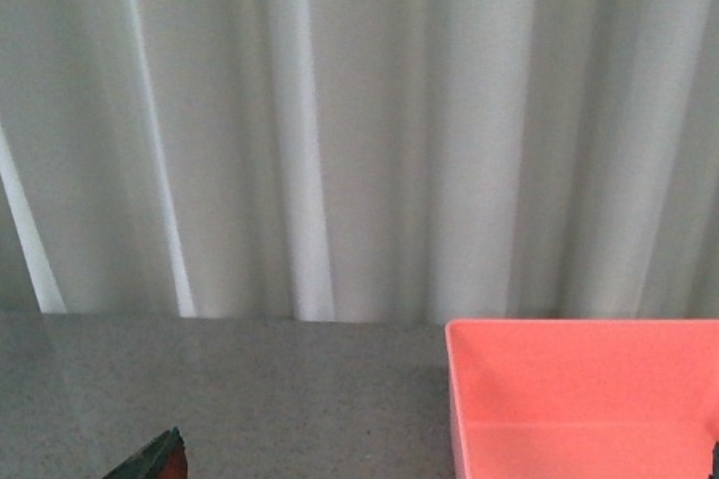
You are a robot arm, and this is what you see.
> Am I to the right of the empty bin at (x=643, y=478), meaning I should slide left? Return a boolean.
false
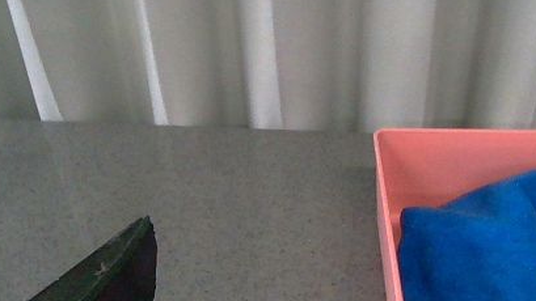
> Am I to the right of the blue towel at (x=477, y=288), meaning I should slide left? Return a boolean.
false
